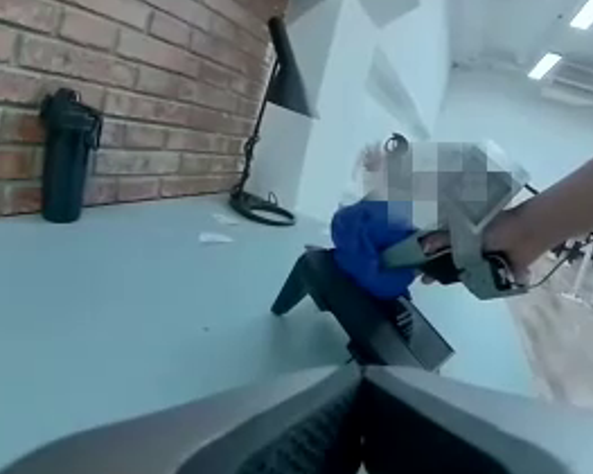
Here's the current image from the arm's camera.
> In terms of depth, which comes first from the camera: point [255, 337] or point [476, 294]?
point [476, 294]
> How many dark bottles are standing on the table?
There is one dark bottle on the table.
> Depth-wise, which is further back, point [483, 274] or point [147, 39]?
point [147, 39]
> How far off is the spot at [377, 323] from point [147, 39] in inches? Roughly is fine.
27
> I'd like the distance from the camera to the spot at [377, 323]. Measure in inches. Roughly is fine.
14
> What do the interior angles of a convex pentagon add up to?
540 degrees
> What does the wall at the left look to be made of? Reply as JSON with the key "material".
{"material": "brick"}
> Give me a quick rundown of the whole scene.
A wrist or hand-held camera looks over a pale tabletop with a dark bottle and a black stand with a round base near the back. Closer in, a person's hand holds a gripper-like device by a blue item and a black angled object. Part of the image is pixelated, and there are bright ceiling lights at the upper right.
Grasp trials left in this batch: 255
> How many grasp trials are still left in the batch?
255 grasp trials
